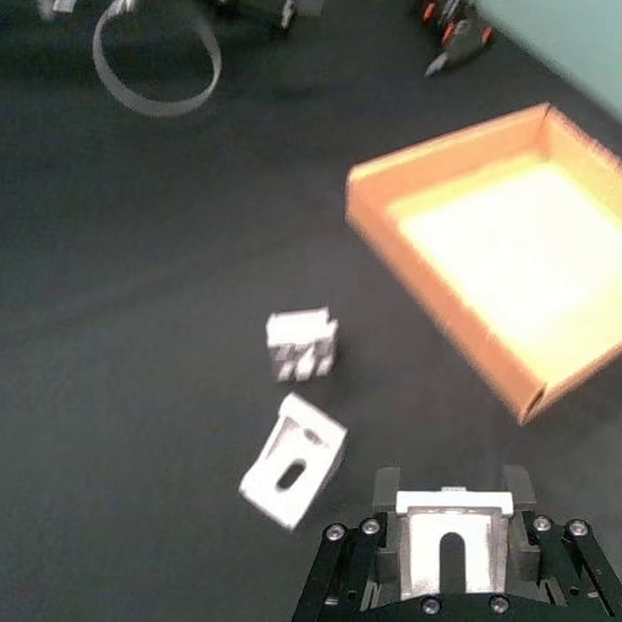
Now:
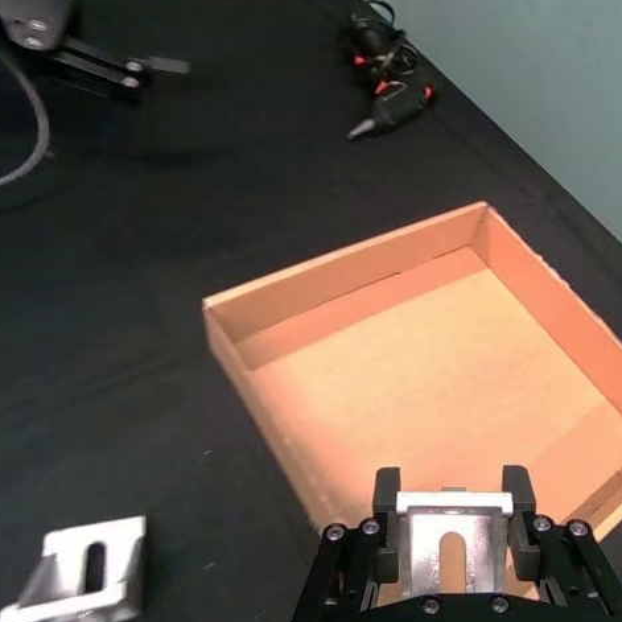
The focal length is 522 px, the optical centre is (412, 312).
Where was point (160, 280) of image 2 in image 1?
[306, 174]
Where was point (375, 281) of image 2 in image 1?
[463, 173]
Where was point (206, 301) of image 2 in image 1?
[354, 173]
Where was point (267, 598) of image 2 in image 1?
[419, 364]
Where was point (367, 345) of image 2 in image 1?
[464, 215]
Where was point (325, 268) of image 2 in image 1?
[431, 155]
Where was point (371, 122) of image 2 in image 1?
[445, 56]
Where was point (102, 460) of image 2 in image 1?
[293, 283]
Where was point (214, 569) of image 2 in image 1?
[380, 347]
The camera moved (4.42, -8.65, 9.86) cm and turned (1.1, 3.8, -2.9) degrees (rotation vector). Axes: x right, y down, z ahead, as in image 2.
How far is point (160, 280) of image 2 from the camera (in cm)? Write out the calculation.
In image 1: (306, 174)
Lens distortion: small
Corrected for the turn = (306, 174) rotated by (-1.1, -3.8, 2.9) degrees = (277, 177)
Parallax in x = 277 - 160 = 117 px
Pixels from centre = 277 - 412 = -135 px
Depth = (focal length * move right - pixels from centre * move ahead) / parallax = (522 * 4.42 - (-135) * 9.86) / 117 = (2307.24 - (-1331.1)) / 117 = 3638.34 / 117 = 31.1 cm
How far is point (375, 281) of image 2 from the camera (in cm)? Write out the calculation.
In image 1: (463, 173)
Lens distortion: small
Corrected for the turn = (463, 173) rotated by (-1.1, -3.8, 2.9) degrees = (435, 186)
Parallax in y = 186 - 281 = -95 px
Pixels from centre = 186 - 312 = -126 px
Depth = (focal length * move down - pixels from centre * move ahead) / parallax = (522 * (-8.65) - (-126) * 9.86) / (-95) = (-4515.3 - (-1242.36)) / (-95) = -3272.94 / (-95) = 34.5 cm
